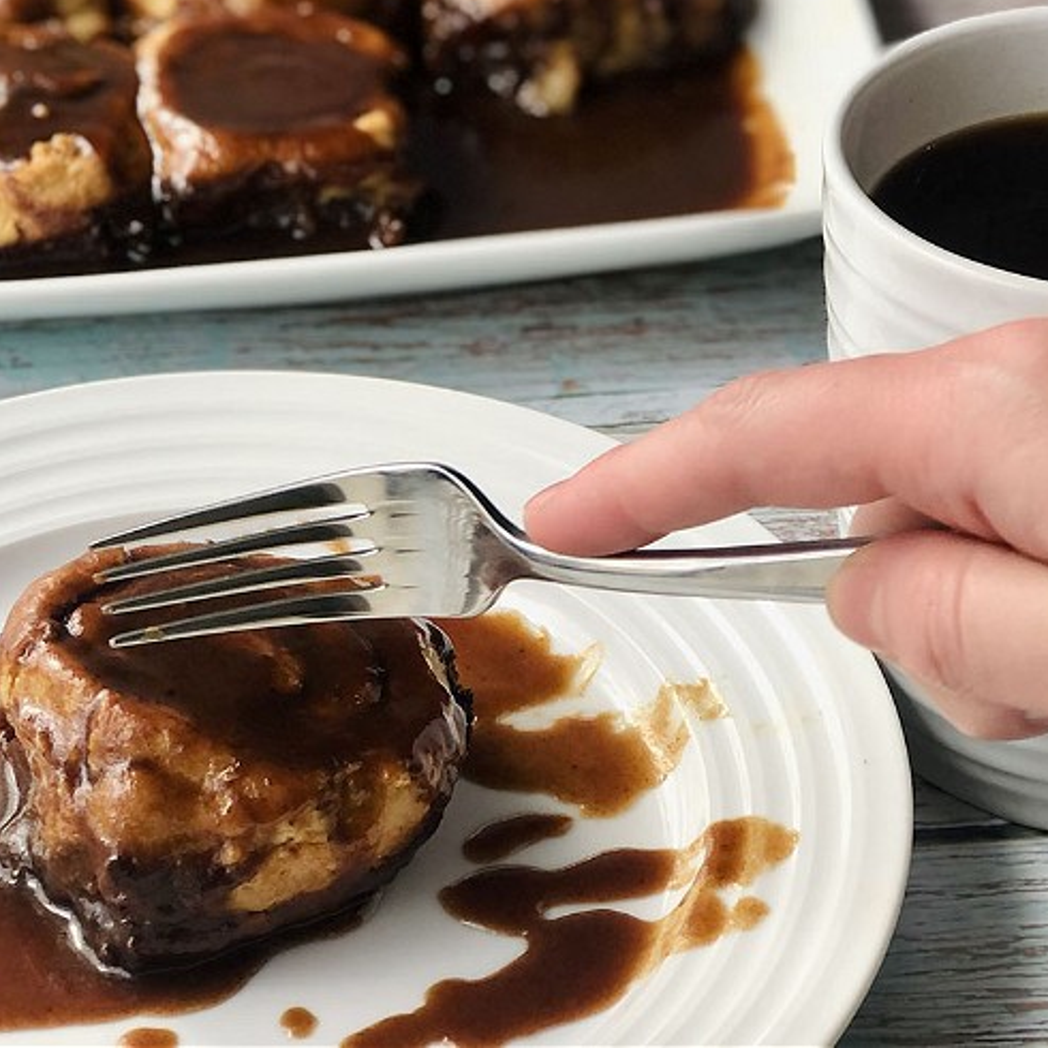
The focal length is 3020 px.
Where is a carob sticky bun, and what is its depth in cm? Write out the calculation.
Pixel: (212, 768)
Opposite edges: (11, 773), (460, 760)
Size in pixels = √((460 − 11)² + (773 − 760)²) = 449 px
Actual size ≈ 6.8 cm
Depth = focal length × actual size ÷ size in pixels = 3020 × 6.8 ÷ 449 = 45.7 cm
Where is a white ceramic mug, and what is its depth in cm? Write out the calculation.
Pixel: (965, 300)
Opposite edges: (939, 31), (1004, 813)
Size in pixels = √((1004 − 939)² + (813 − 31)²) = 785 px
Actual size ≈ 13.0 cm
Depth = focal length × actual size ÷ size in pixels = 3020 × 13.0 ÷ 785 = 50.0 cm
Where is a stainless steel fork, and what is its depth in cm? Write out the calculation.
Pixel: (415, 555)
Opposite edges: (95, 548), (858, 542)
Size in pixels = √((858 − 95)² + (548 − 542)²) = 763 px
Actual size ≈ 11.8 cm
Depth = focal length × actual size ÷ size in pixels = 3020 × 11.8 ÷ 763 = 46.7 cm
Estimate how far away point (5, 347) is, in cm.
63.5
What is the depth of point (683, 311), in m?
0.644
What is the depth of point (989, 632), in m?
0.416
